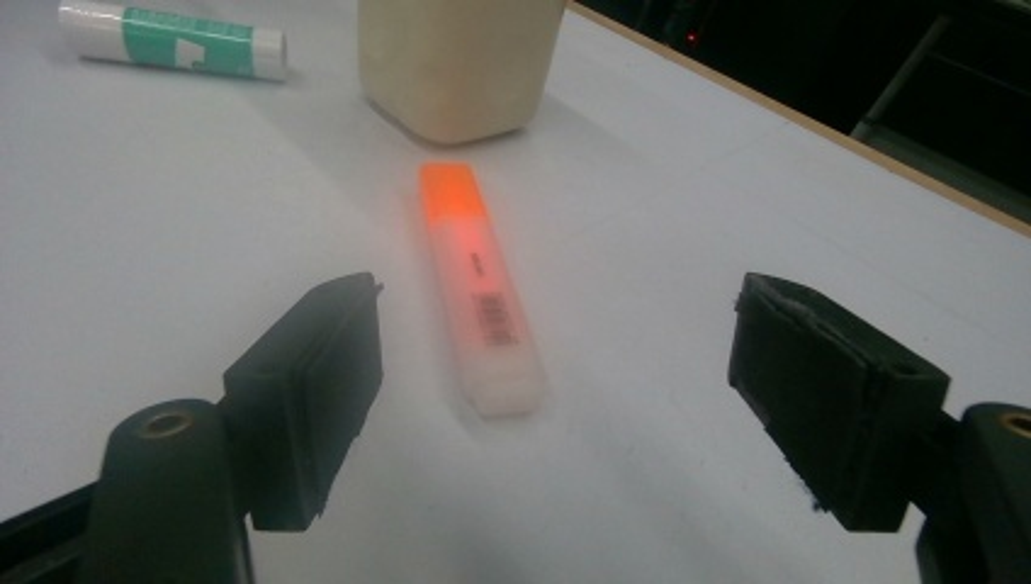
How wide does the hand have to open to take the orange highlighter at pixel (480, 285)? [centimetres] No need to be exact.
2

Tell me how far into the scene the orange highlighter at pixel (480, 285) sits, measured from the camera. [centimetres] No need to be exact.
18

